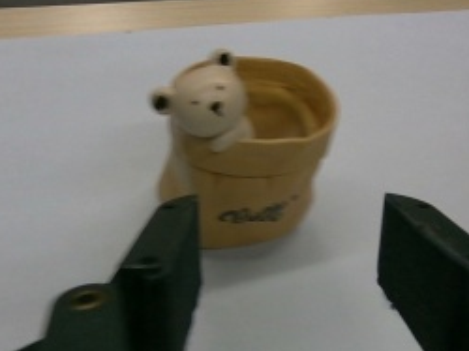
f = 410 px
The small white bear — how wide is it in reality?
A) 4.8 centimeters
B) 13.5 centimeters
C) 8.0 centimeters
D) 2.8 centimeters
=> D
What's the length of the vector from the tan pen pot at pixel (248,181) to the small white bear at pixel (205,102)?
A) 7.6 centimeters
B) 4.6 centimeters
C) 12.5 centimeters
D) 20.5 centimeters
=> B
